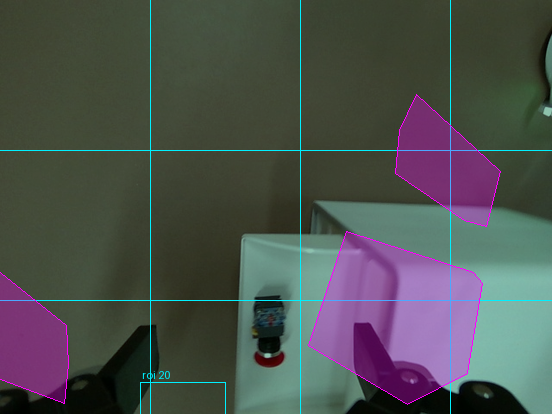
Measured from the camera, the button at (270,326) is 385 millimeters away.
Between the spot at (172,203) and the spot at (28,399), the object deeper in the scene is the spot at (172,203).
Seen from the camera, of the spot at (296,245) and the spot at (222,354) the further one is the spot at (222,354).
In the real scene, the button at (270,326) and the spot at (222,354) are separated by 260 millimeters, point to point.
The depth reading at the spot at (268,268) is 398 millimeters.
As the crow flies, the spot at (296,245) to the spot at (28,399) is 273 millimeters.
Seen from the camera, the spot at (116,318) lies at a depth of 545 millimeters.
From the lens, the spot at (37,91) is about 446 millimeters away.
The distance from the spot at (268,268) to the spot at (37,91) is 392 millimeters.
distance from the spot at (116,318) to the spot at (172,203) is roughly 217 millimeters
